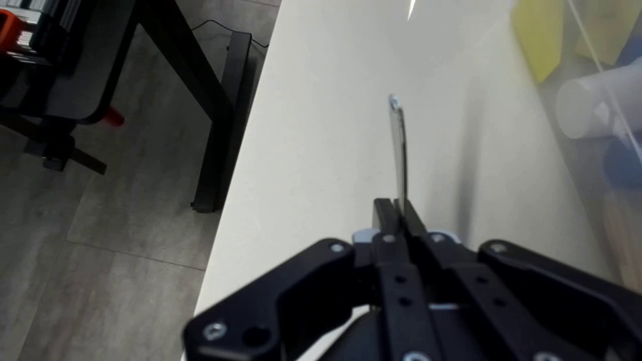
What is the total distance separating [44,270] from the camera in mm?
1070

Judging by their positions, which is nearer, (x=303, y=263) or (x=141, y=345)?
(x=303, y=263)

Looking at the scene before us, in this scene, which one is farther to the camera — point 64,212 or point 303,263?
point 64,212

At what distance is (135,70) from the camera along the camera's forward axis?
48.02 inches

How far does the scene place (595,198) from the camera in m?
0.236

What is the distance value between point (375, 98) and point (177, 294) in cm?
99.3

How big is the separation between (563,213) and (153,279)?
108.2 cm

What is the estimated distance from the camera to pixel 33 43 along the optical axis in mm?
339

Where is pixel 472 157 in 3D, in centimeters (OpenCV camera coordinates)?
(10.0, -1.6, 24.8)

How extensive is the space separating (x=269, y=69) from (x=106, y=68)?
0.215 m

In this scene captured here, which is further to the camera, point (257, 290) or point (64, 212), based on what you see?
point (64, 212)

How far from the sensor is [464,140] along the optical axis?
0.821 ft

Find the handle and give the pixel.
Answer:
(399,140)

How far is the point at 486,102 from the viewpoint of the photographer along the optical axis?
257 millimetres

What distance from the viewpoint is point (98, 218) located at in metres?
1.103

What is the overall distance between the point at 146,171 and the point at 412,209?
1143 millimetres

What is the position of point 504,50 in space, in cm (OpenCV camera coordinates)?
(13.1, -9.5, 26.7)

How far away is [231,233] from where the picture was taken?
0.234 metres
